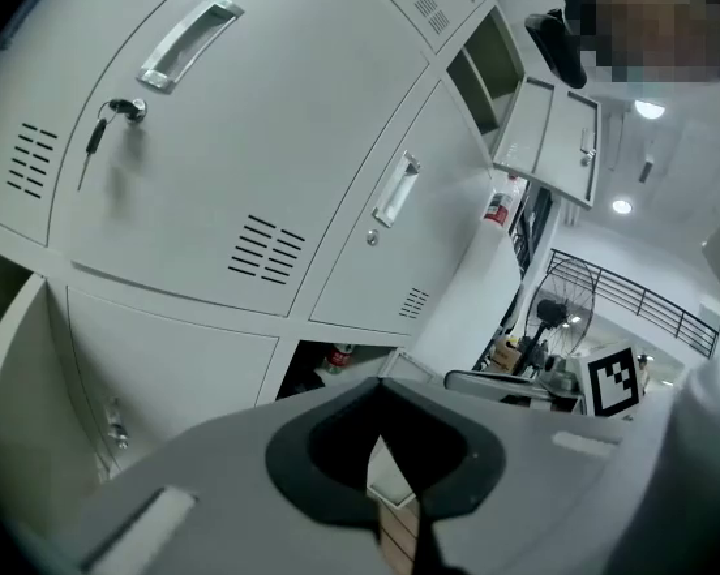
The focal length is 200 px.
Q1. What's the distance from my viewpoint to the spot at <519, 300> (mm)?
A1. 1635 millimetres from the camera.

Q2. how far is the spot at <519, 300> from the spot at <488, 247> in real life
I need it in mm.
A2. Estimated: 1819 millimetres.

Q3. Which is nearer in depth, the spot at <495, 360> or the spot at <253, 235>?
A3. The spot at <253, 235> is closer to the camera.

Q4. Compare the depth of the spot at <359, 133> and the spot at <510, 144>; which is closer to the camera?
A4. The spot at <359, 133>.

Q5. the depth at the spot at <240, 239> (mm)?
A5. Looks like 176 millimetres.

Q6. Give me the depth of the spot at <488, 247>. I need it in mm.
A6. Its depth is about 399 millimetres.

Q7. How far apart, point to point, are the spot at <510, 144> and the spot at <253, 235> (mm)?
A7. I'd say 564 millimetres.

Q8. Between the spot at <240, 239> and the spot at <495, 360>, how far is it (mm)?
A8. Roughly 4422 millimetres.

